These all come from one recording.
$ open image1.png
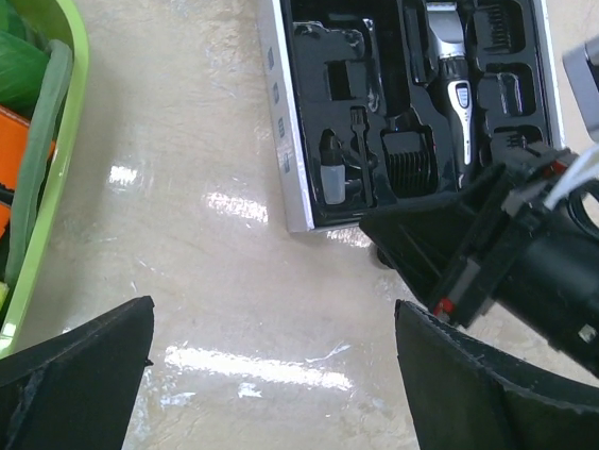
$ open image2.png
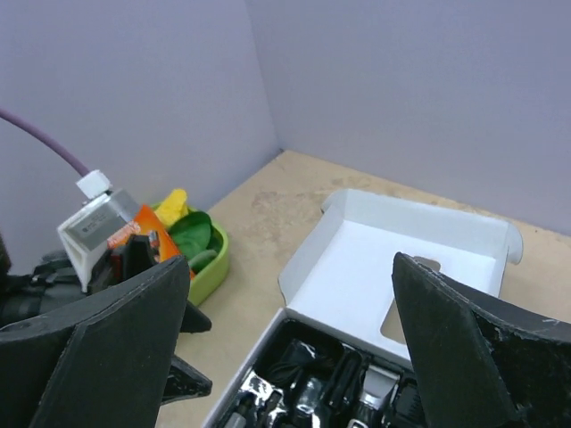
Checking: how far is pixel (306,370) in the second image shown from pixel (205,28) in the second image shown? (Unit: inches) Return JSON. {"estimate_in": 27.4}
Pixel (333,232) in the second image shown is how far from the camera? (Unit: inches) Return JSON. {"estimate_in": 24.9}
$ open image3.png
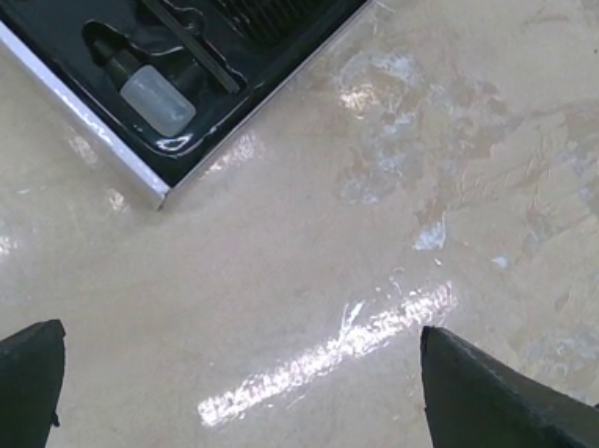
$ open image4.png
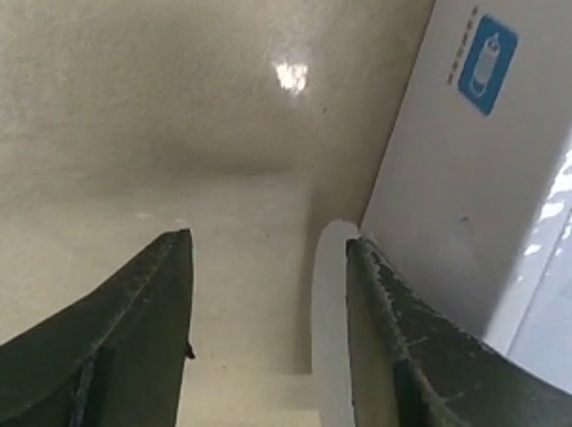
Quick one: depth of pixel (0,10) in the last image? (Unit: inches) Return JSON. {"estimate_in": 5.5}
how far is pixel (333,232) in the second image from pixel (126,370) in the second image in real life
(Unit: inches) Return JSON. {"estimate_in": 21.8}
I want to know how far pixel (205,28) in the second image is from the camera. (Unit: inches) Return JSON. {"estimate_in": 29.0}
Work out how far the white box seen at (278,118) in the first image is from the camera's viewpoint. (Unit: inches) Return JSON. {"estimate_in": 14.0}
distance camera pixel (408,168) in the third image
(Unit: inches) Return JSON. {"estimate_in": 14.2}
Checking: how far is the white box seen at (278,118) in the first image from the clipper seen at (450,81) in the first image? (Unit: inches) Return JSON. {"estimate_in": 6.4}
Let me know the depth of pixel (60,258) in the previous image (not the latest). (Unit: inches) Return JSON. {"estimate_in": 12.0}
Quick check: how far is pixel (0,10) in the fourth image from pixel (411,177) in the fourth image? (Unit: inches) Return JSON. {"estimate_in": 3.6}
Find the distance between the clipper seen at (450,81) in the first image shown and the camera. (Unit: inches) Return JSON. {"estimate_in": 15.0}
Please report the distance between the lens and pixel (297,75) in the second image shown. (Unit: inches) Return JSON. {"estimate_in": 32.1}
